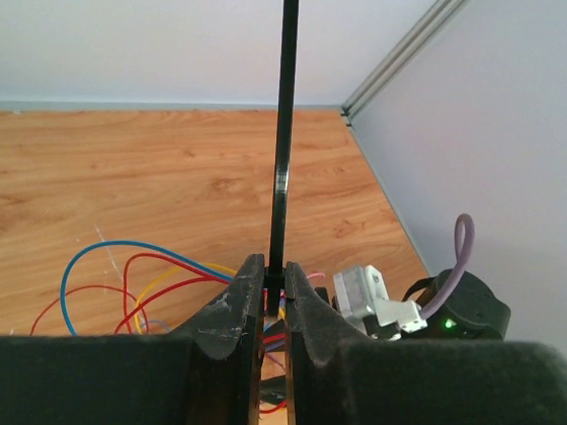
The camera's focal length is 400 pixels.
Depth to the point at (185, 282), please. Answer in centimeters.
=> ~52.5 centimeters
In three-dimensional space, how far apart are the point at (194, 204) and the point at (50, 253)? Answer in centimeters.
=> ~20.6 centimeters
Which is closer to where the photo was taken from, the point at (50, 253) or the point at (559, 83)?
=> the point at (50, 253)
